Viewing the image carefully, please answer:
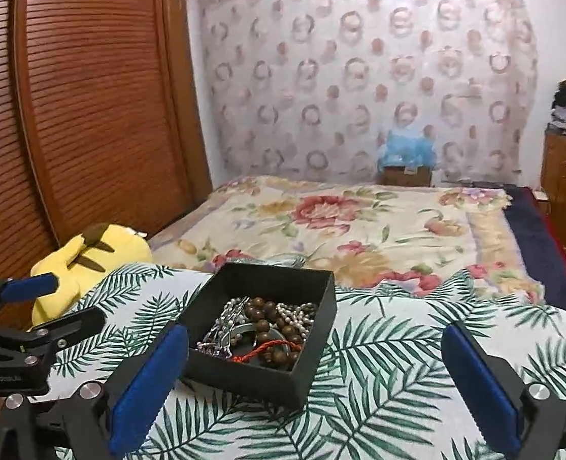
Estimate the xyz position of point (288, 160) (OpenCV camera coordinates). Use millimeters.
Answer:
(32, -506, 2237)

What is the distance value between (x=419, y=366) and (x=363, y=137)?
1.938 m

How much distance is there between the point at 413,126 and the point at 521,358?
1916 mm

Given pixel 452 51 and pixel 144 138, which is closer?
pixel 144 138

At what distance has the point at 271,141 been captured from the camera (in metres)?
2.209

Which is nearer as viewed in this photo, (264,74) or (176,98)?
(176,98)

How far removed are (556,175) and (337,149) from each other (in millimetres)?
1497

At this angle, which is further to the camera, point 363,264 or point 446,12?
point 446,12

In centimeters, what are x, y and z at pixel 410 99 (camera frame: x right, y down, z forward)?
(80.0, -84.7, 177.0)

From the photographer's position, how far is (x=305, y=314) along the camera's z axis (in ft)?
1.068

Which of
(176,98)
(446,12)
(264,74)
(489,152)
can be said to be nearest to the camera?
(176,98)

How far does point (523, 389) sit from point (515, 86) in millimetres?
2140

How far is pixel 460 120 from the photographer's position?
1678 millimetres

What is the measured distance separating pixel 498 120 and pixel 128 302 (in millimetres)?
2099

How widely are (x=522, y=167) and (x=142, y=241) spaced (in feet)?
7.207

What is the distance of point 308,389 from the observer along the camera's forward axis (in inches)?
9.44

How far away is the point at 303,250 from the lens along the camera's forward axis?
3.237ft

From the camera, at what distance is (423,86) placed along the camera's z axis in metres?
1.693

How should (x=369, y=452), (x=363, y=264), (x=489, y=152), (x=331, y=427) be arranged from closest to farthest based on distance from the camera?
(x=369, y=452) < (x=331, y=427) < (x=363, y=264) < (x=489, y=152)

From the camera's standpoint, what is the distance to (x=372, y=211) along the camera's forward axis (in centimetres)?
116.9

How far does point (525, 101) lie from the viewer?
142.1 cm

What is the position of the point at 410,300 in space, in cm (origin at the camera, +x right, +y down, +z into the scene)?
(14.0, 7.8, 31.9)

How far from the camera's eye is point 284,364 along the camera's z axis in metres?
0.259
